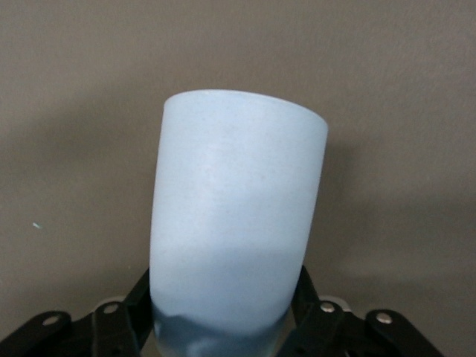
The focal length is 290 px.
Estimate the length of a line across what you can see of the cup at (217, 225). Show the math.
Physical span ≈ 6.6 cm
Endpoints: (152, 218), (307, 236)
Span in pixels = sqrt((307 - 152)^2 + (236 - 218)^2) = 156 px
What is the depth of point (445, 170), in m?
0.151
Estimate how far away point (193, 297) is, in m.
0.107
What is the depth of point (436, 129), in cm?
15.2
